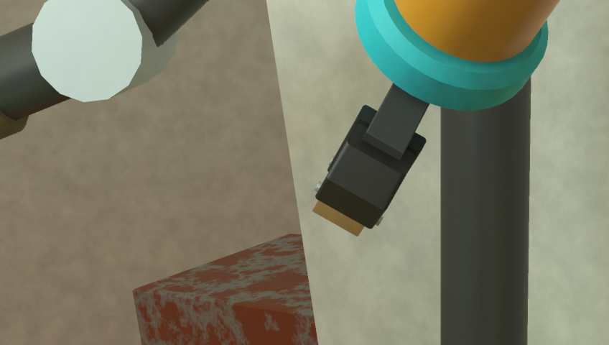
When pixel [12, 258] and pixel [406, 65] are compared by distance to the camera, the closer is pixel [406, 65].
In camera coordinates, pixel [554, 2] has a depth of 51.4cm.
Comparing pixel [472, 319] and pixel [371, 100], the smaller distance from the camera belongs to pixel [472, 319].
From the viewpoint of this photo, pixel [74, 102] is 391.9cm away.
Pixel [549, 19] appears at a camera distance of 94.3cm.
